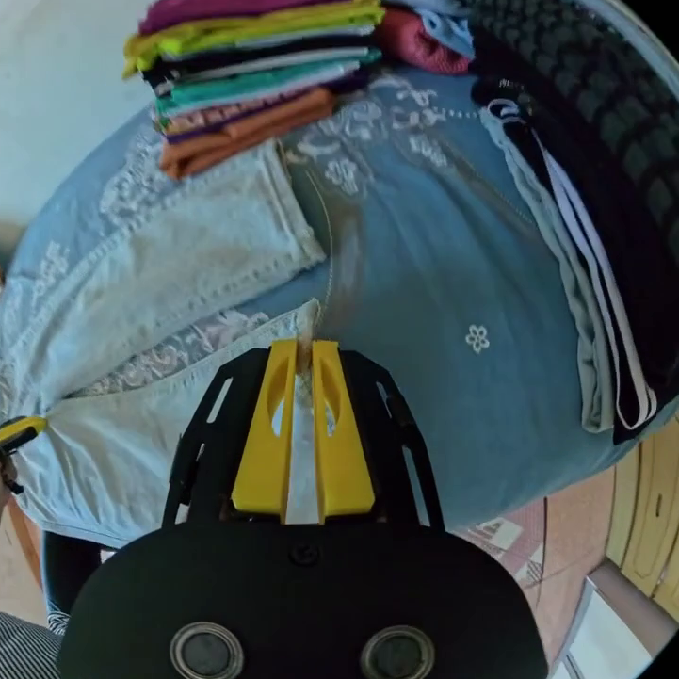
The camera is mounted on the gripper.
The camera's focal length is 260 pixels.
camera depth of the surface at (316,266) (millimetres): 389
the surface at (396,192) depth value (millimetres): 385
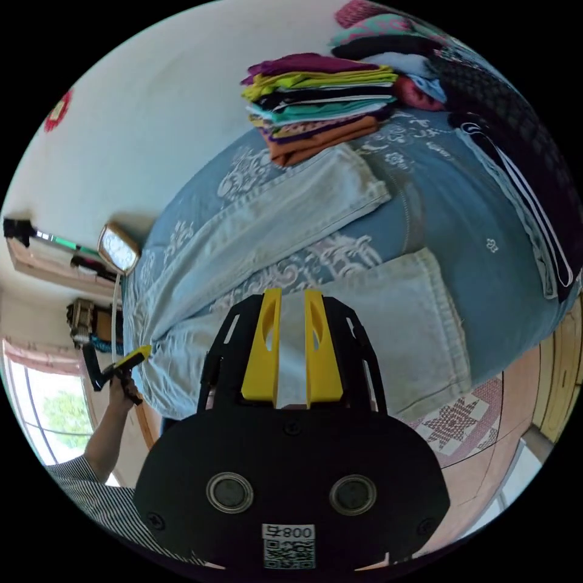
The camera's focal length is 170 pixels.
camera depth of the surface at (222,217) (millimetres): 614
the surface at (241,186) depth value (millimetres): 614
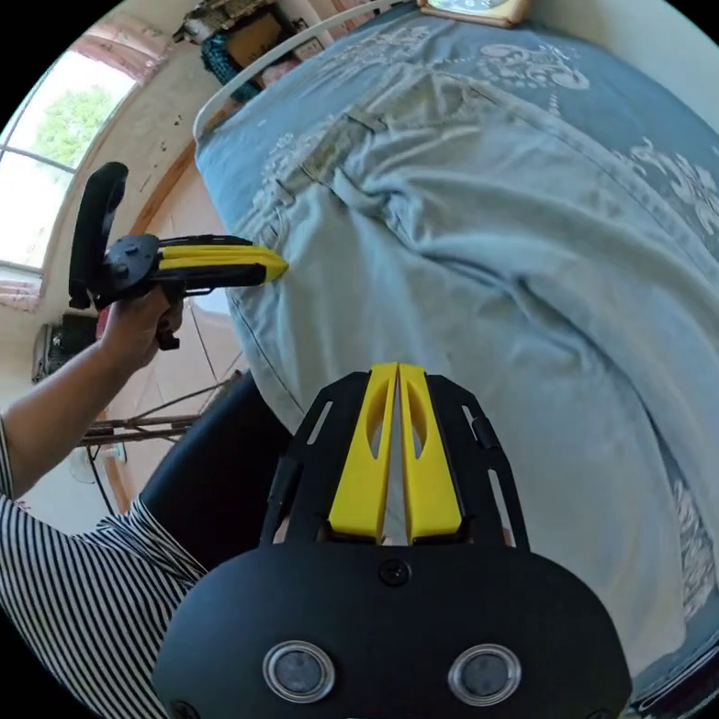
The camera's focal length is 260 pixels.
camera depth of the surface at (377,157) (millimetres): 373
the surface at (554,361) depth value (millimetres): 258
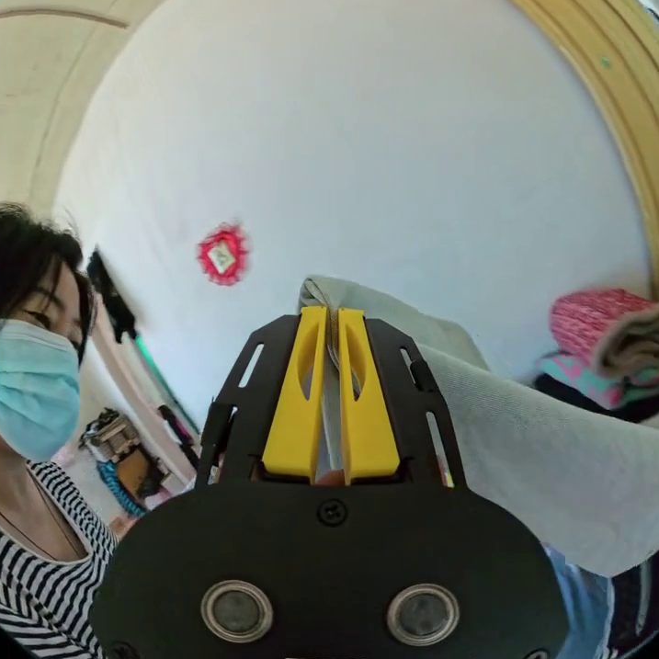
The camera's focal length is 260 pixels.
camera depth of the surface at (481,122) (millimetres): 596
the surface at (365,107) depth value (millimetres): 696
